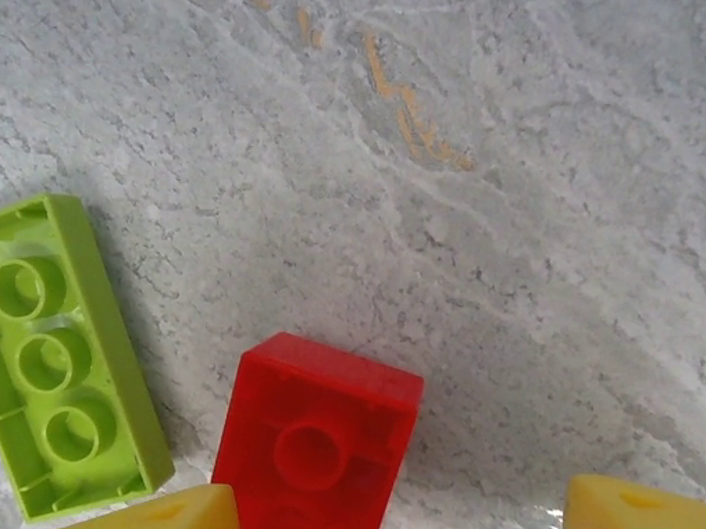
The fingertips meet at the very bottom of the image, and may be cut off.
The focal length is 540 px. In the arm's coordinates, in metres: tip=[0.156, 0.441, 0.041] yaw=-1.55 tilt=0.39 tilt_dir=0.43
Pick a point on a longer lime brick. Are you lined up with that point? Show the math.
Longer lime brick: pixel (34, 307)
Where the gripper would land: (403, 500)
Error right in the image ≈ -0.080 m
Error up in the image ≈ 0.034 m
Image right, in the arm's axes = (cos(yaw), sin(yaw)) = (cos(-1.55), sin(-1.55)) = (0.021, -1.000)
Image up, in the arm's axes = (-sin(yaw), cos(yaw)) = (1.000, 0.021)
Move = error right × image right + error up × image up = -0.080 × (0.021, -1.000) + 0.034 × (1.000, 0.021) = (0.032, 0.081) m
Target = tip + move = (0.156, 0.441) + (0.032, 0.081) = (0.188, 0.522) m
Length of the move = √(0.032² + 0.081²) = 0.087 m
Lined up (within 0.02 m)? 0.087 ≥ 0.02, so no
